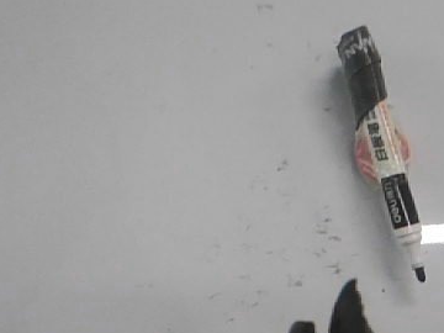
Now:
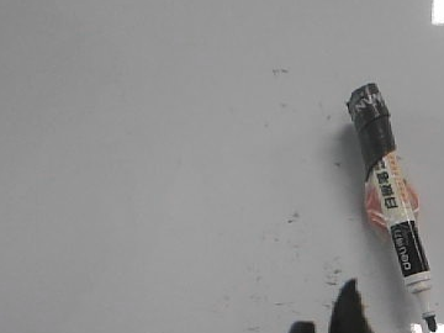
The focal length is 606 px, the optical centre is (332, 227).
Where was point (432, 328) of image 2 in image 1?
[421, 279]
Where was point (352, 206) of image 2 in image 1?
[341, 154]
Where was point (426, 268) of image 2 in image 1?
[416, 220]
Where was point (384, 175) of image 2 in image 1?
[374, 126]
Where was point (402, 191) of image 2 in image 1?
[393, 142]
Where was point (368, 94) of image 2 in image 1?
[358, 38]
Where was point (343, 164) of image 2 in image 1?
[332, 109]
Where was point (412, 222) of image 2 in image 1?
[403, 175]
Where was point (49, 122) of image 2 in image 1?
[24, 63]
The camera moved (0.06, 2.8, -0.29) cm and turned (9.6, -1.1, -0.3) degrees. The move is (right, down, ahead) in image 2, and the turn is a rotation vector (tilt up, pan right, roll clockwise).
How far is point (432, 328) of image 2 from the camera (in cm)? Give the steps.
Same point in image 1: (421, 279)
Lens distortion: small
Without the rotation = (421, 279) rotated by (-9.6, 1.1, 0.3) degrees = (435, 385)
Parallax in y = 385 − 328 = 57 px
Pixels from centre = 385 − 227 = 158 px
Depth = (focal length × move down − pixels from centre × move ahead) / parallax = (606 × 2.8 − 158 × (-0.29)) / 57 = (1696.8 − (-45.82)) / 57 = 1742.62 / 57 = 30.6 cm
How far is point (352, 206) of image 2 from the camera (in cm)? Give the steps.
Same point in image 1: (341, 154)
Lens distortion: small
Without the rotation = (341, 154) rotated by (-9.6, 1.1, 0.3) degrees = (353, 256)
Parallax in y = 256 − 206 = 50 px
Pixels from centre = 256 − 227 = 29 px
Depth = (focal length × move down − pixels from centre × move ahead) / parallax = (606 × 2.8 − 29 × (-0.29)) / 50 = (1696.8 − (-8.41)) / 50 = 1705.21 / 50 = 34.1 cm
